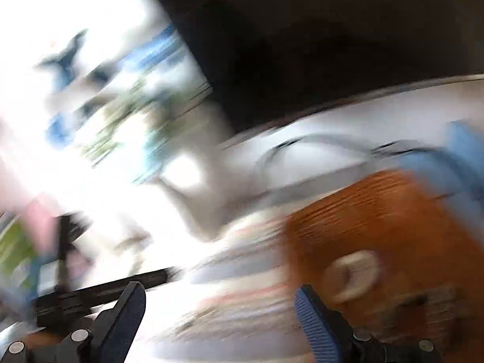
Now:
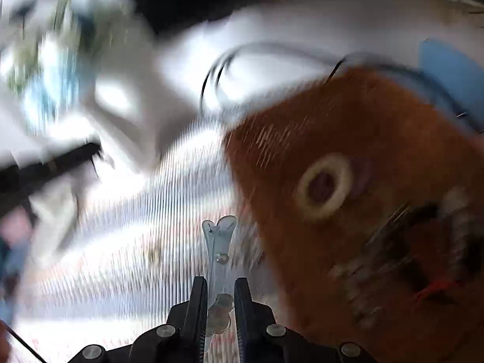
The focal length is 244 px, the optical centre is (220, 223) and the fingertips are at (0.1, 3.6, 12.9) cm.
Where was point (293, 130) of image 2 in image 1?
[331, 224]
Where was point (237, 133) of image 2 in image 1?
[286, 222]
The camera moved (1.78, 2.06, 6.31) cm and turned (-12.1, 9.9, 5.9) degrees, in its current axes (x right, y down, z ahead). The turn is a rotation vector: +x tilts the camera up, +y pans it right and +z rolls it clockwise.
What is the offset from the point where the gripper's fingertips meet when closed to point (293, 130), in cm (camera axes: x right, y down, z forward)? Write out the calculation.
Match in image 1: (331, 224)
Lens distortion: too large to triangulate
Estimated depth ≈ 23.4 cm
Right of the camera ≈ 7.6 cm
Down from the camera ≈ -9.7 cm
From the fingertips = (right, down, depth) − fingertips = (7.6, -9.7, 23.4) − (0.1, 3.6, 12.9) = (7.5, -13.3, 10.5) cm
Between the fingers? no
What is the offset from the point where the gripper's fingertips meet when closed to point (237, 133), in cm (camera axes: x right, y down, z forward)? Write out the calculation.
Match in image 1: (286, 222)
Lens distortion: too large to triangulate
Estimated depth ≈ 22.6 cm
Right of the camera ≈ 1.6 cm
Down from the camera ≈ -8.8 cm
From the fingertips = (right, down, depth) − fingertips = (1.6, -8.8, 22.6) − (0.1, 3.6, 12.9) = (1.5, -12.4, 9.7) cm
Between the fingers? no
